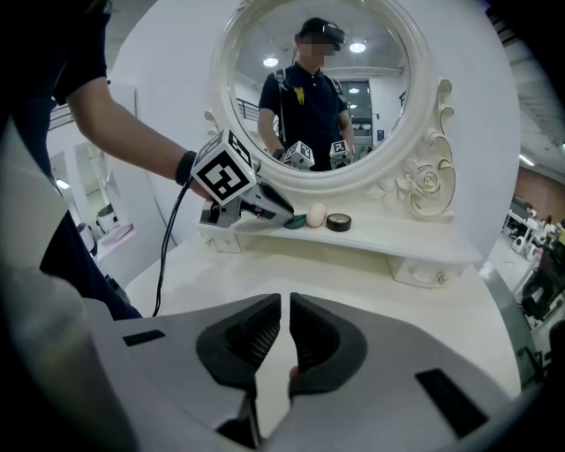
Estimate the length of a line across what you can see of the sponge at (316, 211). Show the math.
Actual size ~ 5.0 cm
Endpoints: (316, 203), (316, 227)
Size in the image = 227 - 203 = 24 px
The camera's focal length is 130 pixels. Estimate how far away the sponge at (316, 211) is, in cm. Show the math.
Depth = focal length * actual size / size in the image = 130 * 5.0 / 24 = 27.1 cm
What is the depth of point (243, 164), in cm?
15.1
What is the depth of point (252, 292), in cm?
25.1
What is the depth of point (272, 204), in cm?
23.7
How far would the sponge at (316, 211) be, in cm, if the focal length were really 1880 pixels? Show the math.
Depth = focal length * actual size / size in the image = 1880 * 5.0 / 24 = 391.7 cm
